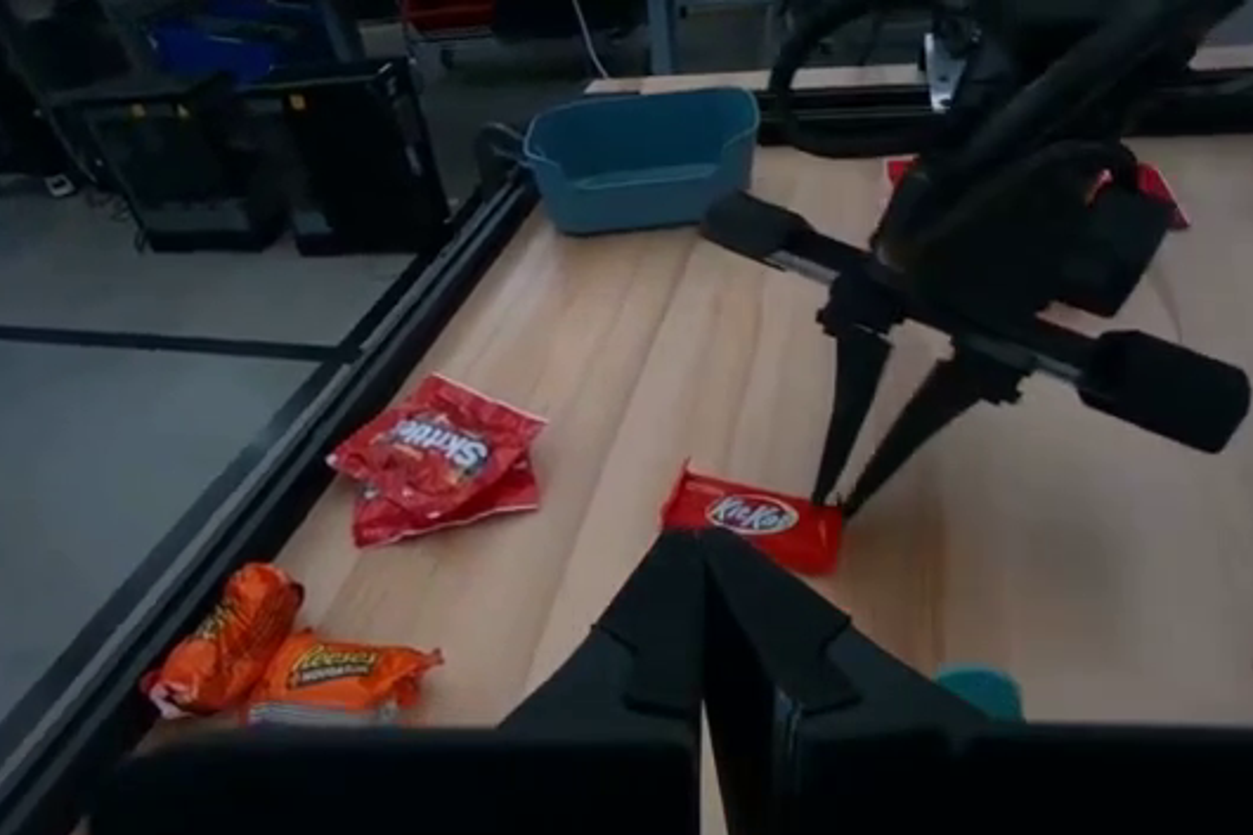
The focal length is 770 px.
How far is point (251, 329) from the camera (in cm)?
223.2
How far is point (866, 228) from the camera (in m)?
0.487
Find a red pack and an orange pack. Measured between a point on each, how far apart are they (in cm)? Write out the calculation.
Red pack: pixel (781, 521), depth ≈ 30.6 cm
Orange pack: pixel (209, 675), depth ≈ 26.8 cm
Offset in the image plane ≈ 21.5 cm
Depth offset = 30.6 − 26.8 = 3.8 cm
Straight-line distance = √(offset in the image plane² + depth offset²) = √(21.5² + 3.8²) = 21.8 cm
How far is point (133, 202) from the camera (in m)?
2.722
